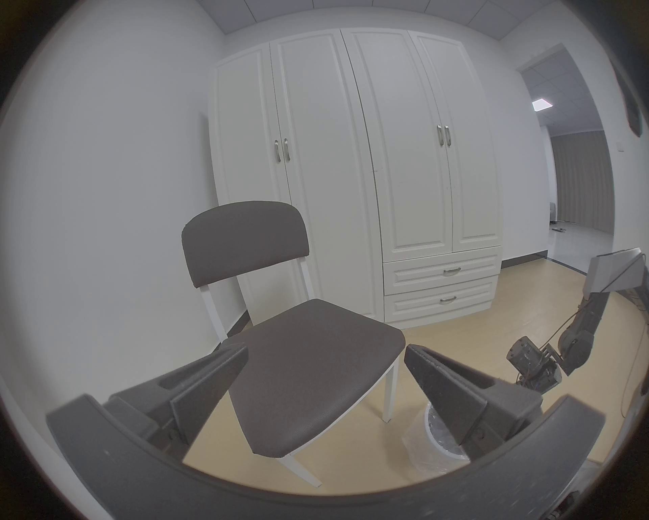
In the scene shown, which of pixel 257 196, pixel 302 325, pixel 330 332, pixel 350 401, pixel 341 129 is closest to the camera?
pixel 350 401

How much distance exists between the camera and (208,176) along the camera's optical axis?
3.233 ft

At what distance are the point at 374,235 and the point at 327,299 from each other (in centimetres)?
41.1

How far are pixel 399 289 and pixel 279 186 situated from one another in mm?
801

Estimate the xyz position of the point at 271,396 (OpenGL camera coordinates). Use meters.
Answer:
(-0.095, -0.246, -0.261)

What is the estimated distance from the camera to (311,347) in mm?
385

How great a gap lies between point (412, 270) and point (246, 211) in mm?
802

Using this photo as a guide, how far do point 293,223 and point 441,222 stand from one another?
72.9cm

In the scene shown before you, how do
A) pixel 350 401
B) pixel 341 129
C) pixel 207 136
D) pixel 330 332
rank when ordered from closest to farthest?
1. pixel 350 401
2. pixel 330 332
3. pixel 341 129
4. pixel 207 136

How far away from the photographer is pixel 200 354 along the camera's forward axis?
2.508 ft

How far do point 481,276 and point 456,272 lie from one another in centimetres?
20.9

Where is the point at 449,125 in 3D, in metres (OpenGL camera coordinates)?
(0.638, 0.686, -0.622)

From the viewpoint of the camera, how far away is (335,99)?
63.9cm

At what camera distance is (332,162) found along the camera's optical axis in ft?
2.407

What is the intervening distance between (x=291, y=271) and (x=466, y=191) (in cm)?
101.3

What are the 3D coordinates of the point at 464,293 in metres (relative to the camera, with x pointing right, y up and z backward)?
(0.848, -0.195, -0.869)

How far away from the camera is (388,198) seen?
0.765 meters

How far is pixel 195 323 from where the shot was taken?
0.791m

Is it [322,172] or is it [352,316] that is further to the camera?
[322,172]

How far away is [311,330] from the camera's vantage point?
447 mm

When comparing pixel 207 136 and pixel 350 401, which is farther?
pixel 207 136

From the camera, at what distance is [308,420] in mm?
213

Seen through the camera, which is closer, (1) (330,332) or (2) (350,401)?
(2) (350,401)
